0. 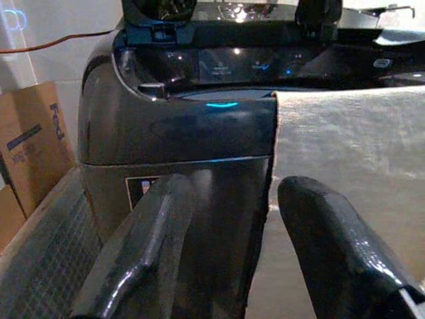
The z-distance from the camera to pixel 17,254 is 0.532 m.
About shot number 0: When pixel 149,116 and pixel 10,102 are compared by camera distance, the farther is pixel 10,102.
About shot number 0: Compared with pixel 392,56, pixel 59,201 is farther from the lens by 0.195 m.
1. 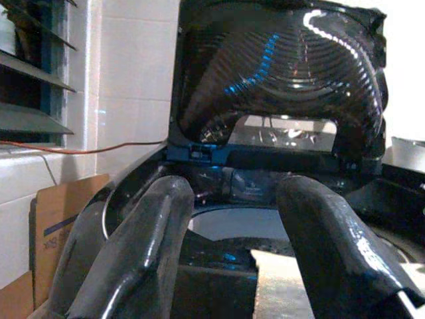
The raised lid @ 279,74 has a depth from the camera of 0.585 m.
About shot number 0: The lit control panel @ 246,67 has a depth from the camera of 0.687 m.
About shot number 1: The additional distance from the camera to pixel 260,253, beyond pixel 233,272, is 0.057 m.
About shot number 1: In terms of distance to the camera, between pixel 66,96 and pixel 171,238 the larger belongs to pixel 66,96.
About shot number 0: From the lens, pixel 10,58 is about 0.747 m away.
